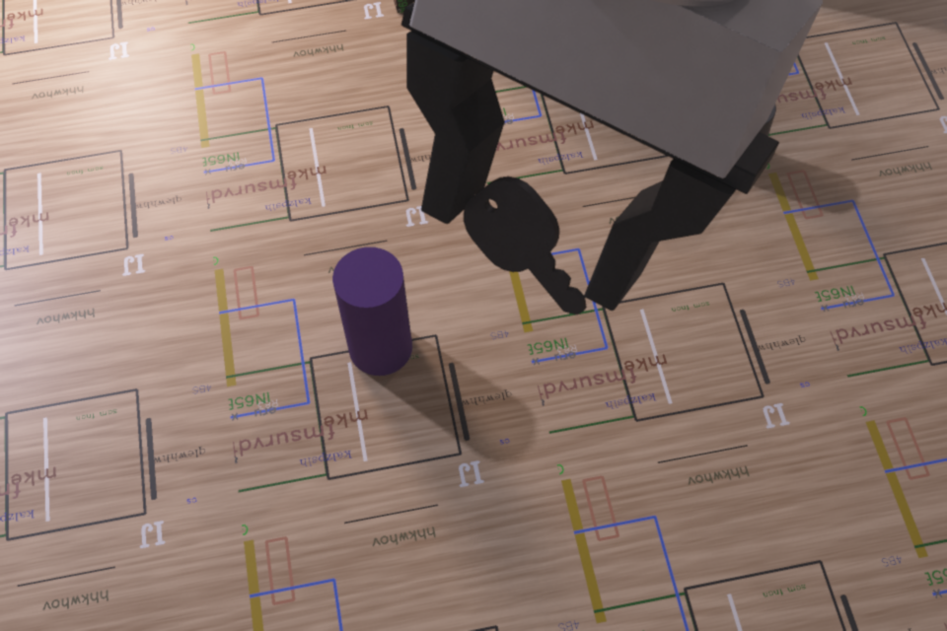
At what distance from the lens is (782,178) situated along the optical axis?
754 millimetres

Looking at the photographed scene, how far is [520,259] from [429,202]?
0.102 ft

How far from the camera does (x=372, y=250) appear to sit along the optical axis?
640 mm

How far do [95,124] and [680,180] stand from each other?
0.577m

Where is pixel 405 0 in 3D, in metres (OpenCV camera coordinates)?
(-0.046, -0.213, 0.818)

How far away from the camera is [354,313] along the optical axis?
63.1cm

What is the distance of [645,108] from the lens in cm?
28.6

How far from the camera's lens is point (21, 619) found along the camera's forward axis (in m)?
0.626

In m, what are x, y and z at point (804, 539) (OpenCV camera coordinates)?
(0.175, 0.118, 0.639)

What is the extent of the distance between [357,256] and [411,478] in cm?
12.5

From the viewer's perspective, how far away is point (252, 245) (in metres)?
0.736

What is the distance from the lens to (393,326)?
2.130ft

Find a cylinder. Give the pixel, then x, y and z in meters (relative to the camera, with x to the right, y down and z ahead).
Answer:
(374, 310), at (-0.051, -0.003, 0.626)

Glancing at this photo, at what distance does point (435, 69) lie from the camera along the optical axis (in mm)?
314

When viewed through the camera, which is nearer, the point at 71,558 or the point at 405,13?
the point at 405,13

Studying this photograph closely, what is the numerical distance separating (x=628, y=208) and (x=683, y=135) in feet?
0.130

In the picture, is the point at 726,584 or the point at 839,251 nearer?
the point at 726,584

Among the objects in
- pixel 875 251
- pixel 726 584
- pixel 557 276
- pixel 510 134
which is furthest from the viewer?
pixel 510 134
